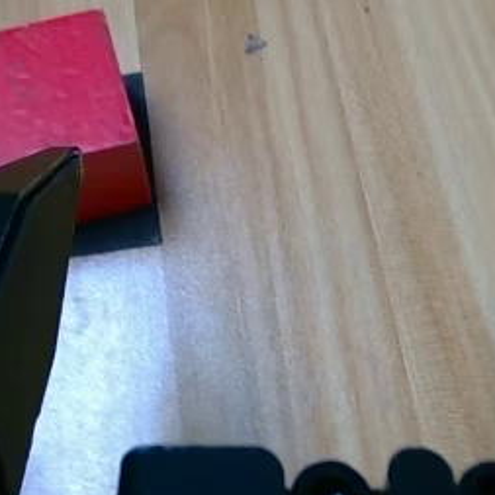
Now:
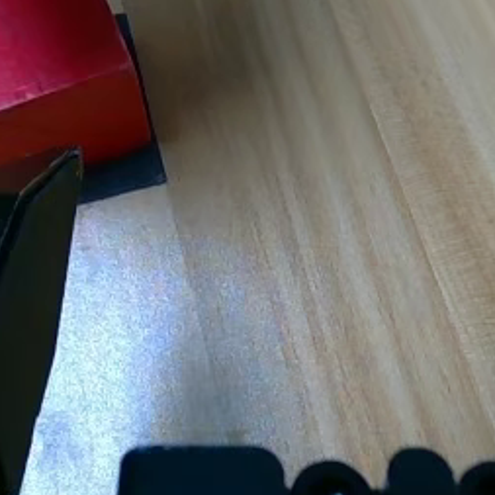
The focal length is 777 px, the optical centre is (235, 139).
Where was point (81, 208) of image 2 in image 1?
[78, 258]
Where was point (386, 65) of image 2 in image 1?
[384, 151]
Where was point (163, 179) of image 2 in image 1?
[158, 240]
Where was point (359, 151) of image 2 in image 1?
[347, 233]
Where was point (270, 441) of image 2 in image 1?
out of view
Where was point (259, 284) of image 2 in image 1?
[236, 353]
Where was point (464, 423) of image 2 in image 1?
out of view
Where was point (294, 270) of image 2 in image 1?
[271, 344]
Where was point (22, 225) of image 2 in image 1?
on the gripper
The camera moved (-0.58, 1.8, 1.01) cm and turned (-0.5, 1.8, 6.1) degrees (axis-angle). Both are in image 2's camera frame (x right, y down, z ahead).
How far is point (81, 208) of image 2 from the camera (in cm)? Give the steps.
Same point in image 1: (78, 258)
Lens distortion: small
Corrected for the turn = (78, 258) rotated by (0.5, -1.8, -6.1) degrees = (66, 269)
Parallax in y = 269 - 208 = 61 px
Pixels from centre = 269 - 139 = 130 px
Depth = (focal length * move down - pixels from centre * move ahead) / parallax = (777 * 1.8 - 130 * 1.01) / 61 = (1398.6 - 131.3) / 61 = 1267.3 / 61 = 20.8 cm
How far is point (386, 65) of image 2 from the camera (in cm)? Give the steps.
Same point in image 1: (384, 151)
Lens distortion: small
Corrected for the turn = (384, 151) rotated by (0.5, -1.8, -6.1) degrees = (359, 130)
Parallax in y = 130 - 65 = 65 px
Pixels from centre = 130 - 139 = -9 px
Depth = (focal length * move down - pixels from centre * move ahead) / parallax = (777 * 1.8 - (-9) * 1.01) / 65 = (1398.6 - (-9.09)) / 65 = 1407.69 / 65 = 21.7 cm
